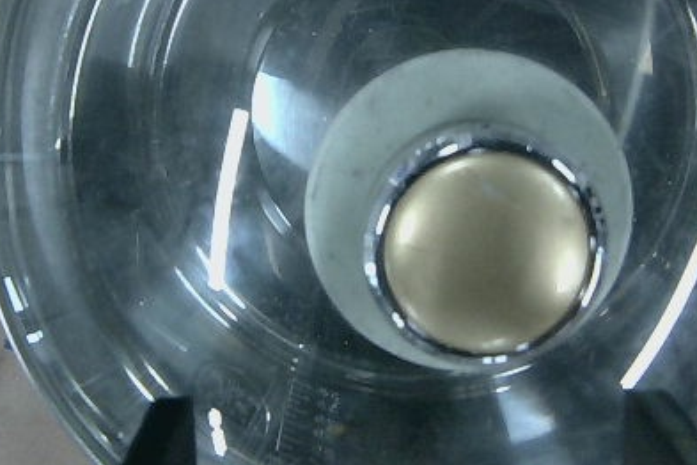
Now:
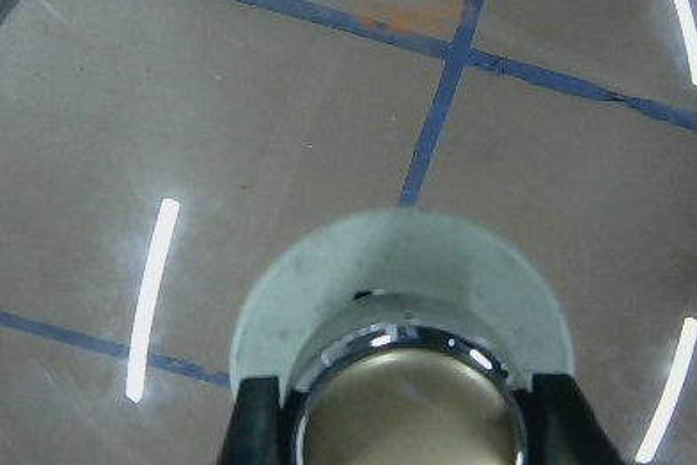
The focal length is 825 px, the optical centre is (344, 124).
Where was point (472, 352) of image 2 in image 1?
moved
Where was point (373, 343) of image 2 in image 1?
moved
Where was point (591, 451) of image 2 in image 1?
on the gripper
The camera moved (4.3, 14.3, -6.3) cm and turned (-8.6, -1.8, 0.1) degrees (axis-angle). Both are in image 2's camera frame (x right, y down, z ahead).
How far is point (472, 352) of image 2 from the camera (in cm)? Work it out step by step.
Match in image 1: it moved, so can't triangulate
Depth ~ 14.2 cm
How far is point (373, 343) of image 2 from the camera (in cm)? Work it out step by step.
Match in image 1: it moved, so can't triangulate
Depth ~ 14.3 cm
